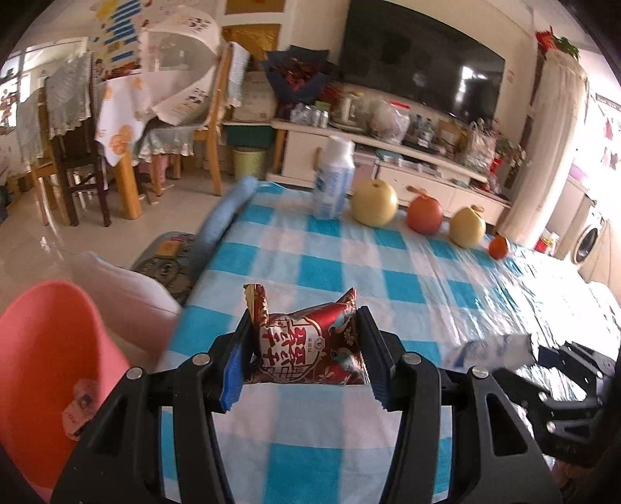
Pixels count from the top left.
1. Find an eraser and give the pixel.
not found
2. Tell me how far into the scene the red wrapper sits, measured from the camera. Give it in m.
0.097 m
